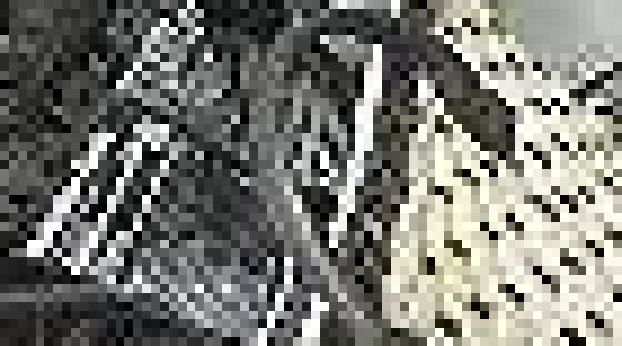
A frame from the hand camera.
Which of these two is further from the camera: the surface at (546, 57), the surface at (413, 155)?
The surface at (546, 57).

What's the depth of the surface at (430, 119) in this frame?
0.28m.

what is distance of the surface at (502, 13) to the camera
0.50m.

ok so the surface at (457, 31) and the surface at (617, 57), which one is further away from the camera in this shot
The surface at (617, 57).

What's the camera depth reading for the surface at (573, 22)?
0.49m.

